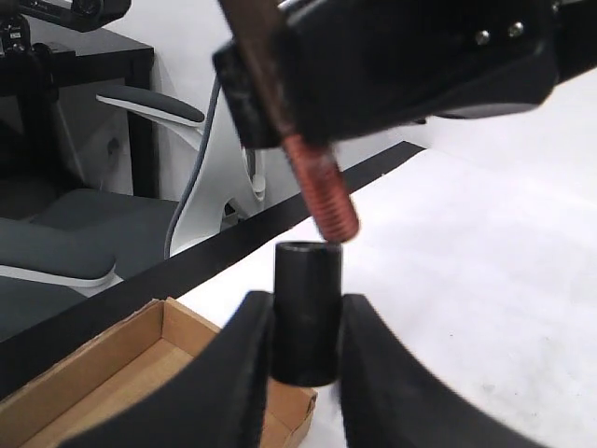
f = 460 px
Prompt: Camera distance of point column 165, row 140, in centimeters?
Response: 126.7 cm

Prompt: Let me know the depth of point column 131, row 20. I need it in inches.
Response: 47.2 in

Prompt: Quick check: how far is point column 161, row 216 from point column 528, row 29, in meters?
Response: 0.967 m

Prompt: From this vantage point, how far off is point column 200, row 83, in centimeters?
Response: 112.3 cm

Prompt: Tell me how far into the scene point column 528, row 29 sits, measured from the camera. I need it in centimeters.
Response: 10.5 cm

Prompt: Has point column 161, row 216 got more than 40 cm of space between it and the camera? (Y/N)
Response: Y

